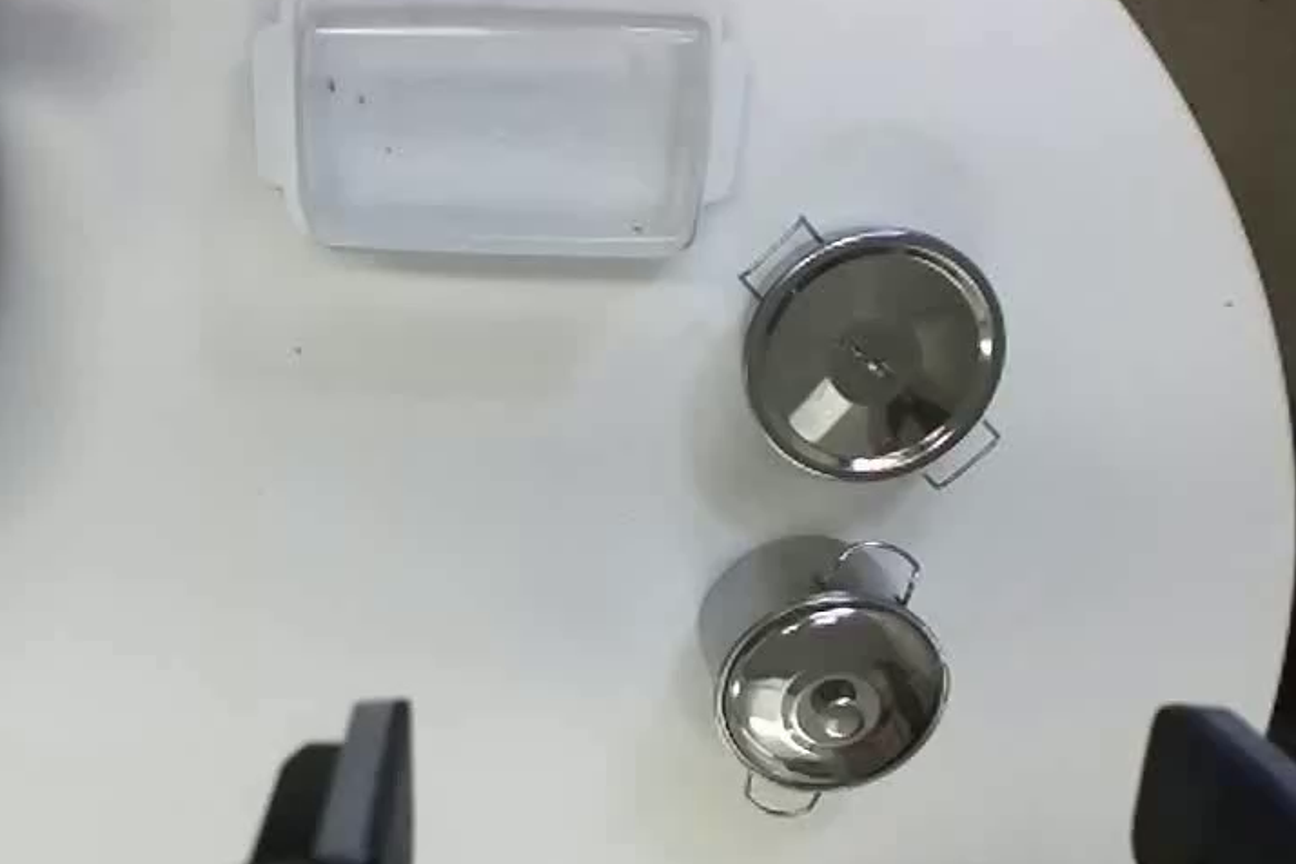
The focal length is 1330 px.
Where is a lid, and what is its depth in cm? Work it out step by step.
Pixel: (877, 322)
Edge pixels: (746, 354), (1002, 354)
Span in pixels = 1002 - 746 = 256 px
Real span ~ 9.6 cm
Distance from the camera = focal length * real span / span in pixels = 1330 * 9.6 / 256 = 49.9 cm
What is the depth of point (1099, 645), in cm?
61.3
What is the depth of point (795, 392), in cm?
52.6
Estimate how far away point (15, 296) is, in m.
0.55
